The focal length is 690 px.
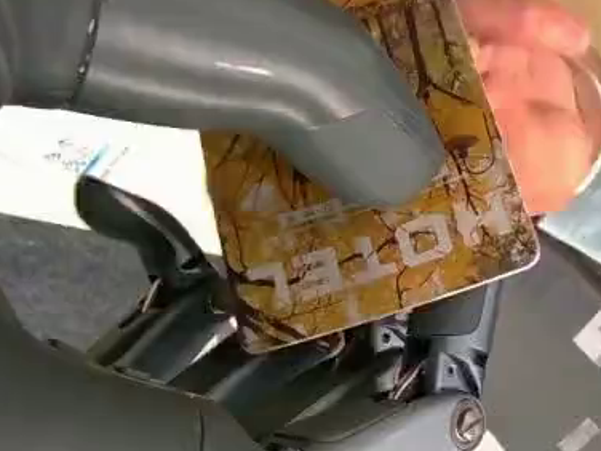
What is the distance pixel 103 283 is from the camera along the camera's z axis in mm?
1499

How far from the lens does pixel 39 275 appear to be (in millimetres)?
1412

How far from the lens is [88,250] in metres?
1.429

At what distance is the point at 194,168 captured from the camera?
16.34 inches

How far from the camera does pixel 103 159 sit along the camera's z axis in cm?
37.2

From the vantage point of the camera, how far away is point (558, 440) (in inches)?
38.81

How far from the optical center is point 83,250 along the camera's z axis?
1.423 meters
